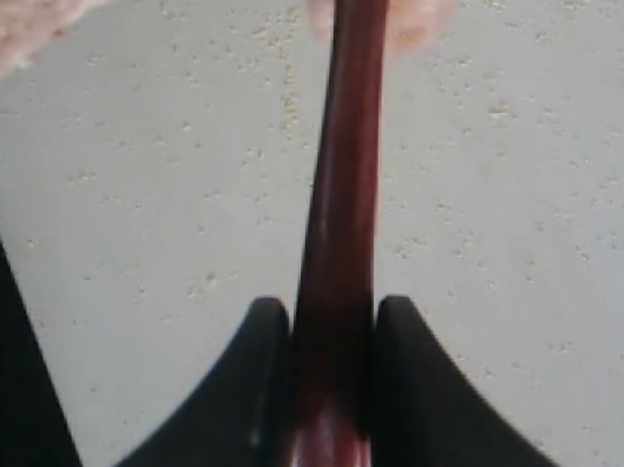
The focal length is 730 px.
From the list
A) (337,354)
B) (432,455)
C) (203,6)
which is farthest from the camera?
(203,6)

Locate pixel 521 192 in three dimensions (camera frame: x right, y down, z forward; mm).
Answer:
(114, -22, 394)

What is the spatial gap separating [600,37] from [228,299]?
24.7 cm

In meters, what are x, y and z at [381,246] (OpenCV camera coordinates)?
(0.037, 0.007, 0.394)

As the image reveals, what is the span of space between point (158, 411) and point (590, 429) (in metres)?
0.23

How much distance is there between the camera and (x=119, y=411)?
0.39 meters

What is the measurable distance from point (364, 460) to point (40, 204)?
1.045 ft

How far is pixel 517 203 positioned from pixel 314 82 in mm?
127

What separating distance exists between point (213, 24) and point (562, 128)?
0.20 metres

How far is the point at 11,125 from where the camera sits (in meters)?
0.39

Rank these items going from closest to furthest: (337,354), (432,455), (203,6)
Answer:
1. (432,455)
2. (337,354)
3. (203,6)

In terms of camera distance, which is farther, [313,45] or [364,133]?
[313,45]

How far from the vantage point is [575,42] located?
391 mm

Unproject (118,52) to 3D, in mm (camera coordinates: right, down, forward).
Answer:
(-103, -96, 386)

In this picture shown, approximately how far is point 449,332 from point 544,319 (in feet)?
0.17

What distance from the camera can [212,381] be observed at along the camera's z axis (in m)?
0.09

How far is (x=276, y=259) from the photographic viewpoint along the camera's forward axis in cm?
39.2

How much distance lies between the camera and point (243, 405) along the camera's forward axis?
8.6 centimetres

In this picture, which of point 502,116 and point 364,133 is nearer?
point 364,133

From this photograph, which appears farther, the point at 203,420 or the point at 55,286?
the point at 55,286

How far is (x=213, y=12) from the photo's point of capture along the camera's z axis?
386mm

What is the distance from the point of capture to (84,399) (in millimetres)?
391

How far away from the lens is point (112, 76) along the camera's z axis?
1.267 feet
